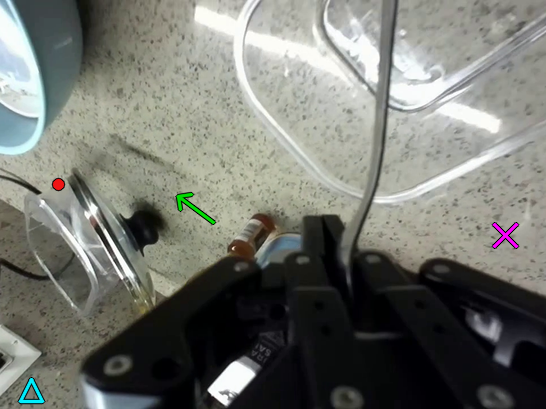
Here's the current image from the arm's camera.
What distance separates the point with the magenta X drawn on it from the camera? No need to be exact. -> About 305 mm from the camera.
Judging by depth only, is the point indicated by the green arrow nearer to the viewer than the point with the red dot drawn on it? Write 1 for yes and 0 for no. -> 1
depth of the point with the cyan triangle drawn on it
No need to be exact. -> Approximately 467 mm.
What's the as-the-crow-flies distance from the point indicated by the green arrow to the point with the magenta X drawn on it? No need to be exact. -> About 300 mm.
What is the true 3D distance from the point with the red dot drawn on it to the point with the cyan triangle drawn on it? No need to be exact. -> It's about 256 mm.
